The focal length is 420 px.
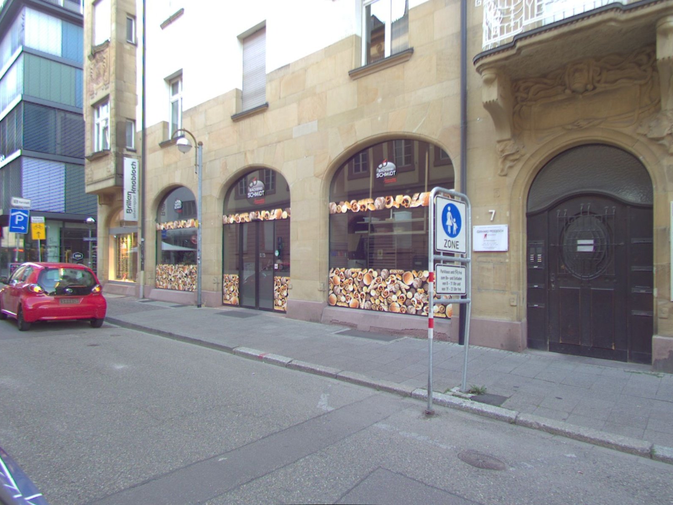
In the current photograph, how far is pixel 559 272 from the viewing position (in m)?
6.27

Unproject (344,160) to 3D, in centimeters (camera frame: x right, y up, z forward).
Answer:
(17, 188, 887)

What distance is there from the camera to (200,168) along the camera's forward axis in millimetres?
11867

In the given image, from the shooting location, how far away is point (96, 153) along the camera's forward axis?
15.3 meters

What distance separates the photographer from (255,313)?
10577 mm

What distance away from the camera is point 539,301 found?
6.42 metres

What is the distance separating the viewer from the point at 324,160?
354 inches

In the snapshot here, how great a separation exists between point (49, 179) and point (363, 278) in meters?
26.3

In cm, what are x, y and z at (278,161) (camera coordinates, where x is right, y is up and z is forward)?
(-139, 211, 999)

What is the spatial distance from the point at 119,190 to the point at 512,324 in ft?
46.7

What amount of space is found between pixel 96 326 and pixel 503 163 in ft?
30.2

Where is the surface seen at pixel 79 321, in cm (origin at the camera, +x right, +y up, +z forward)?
(-589, -153, 955)

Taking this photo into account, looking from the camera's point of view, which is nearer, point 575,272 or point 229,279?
point 575,272

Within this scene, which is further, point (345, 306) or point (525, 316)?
point (345, 306)

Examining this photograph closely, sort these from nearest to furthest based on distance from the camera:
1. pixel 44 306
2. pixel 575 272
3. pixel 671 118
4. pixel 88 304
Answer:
pixel 671 118 → pixel 575 272 → pixel 44 306 → pixel 88 304

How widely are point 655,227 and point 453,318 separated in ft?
10.3

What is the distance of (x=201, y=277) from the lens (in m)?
12.1

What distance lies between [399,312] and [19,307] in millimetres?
7926

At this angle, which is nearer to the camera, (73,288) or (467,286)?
(467,286)

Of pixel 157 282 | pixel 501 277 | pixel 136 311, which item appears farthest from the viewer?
pixel 157 282

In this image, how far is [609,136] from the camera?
5683 millimetres

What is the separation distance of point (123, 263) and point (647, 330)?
1695 centimetres

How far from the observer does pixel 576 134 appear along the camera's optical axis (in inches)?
233
